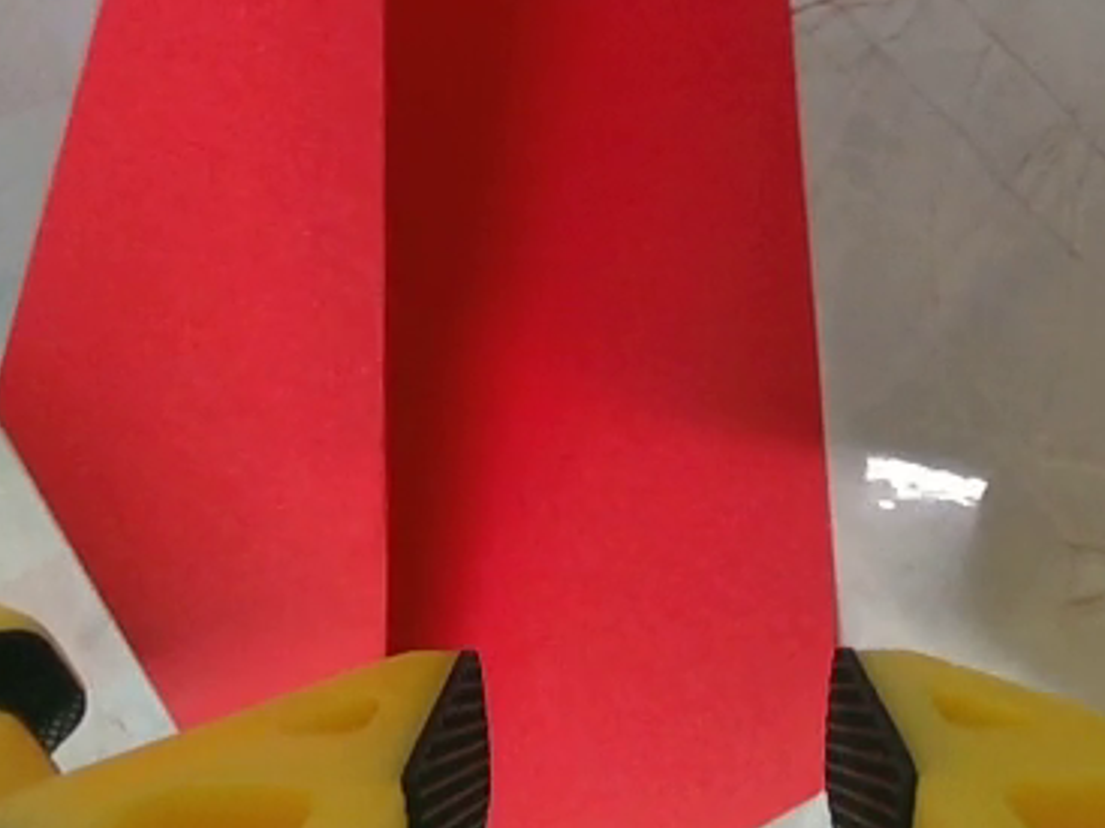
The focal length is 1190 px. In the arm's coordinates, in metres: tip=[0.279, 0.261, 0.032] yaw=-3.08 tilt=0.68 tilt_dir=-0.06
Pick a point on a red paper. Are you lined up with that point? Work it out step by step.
Red paper: pixel (600, 483)
Where the gripper would land if lowered straight down: (800, 576)
Gap right in the picture ≈ -0.023 m
Gap up in the picture ≈ 0.001 m
Picture right, in the arm's axes = (cos(yaw), sin(yaw)) = (cos(-3.08), sin(-3.08)) = (-0.998, -0.062)
Picture up, in the arm's axes = (-sin(yaw), cos(yaw)) = (0.062, -0.998)
Move = gap right × picture right + gap up × picture up = -0.023 × (-0.998, -0.062) + 0.001 × (0.062, -0.998) = (0.023, 0.000) m
Goal = tip + move = (0.279, 0.261) + (0.023, 0.000) = (0.302, 0.261) m
Length of the move = √(0.023² + 0.000²) = 0.023 m
Lined up (within 0.02 m)? 0.023 ≥ 0.02, so no
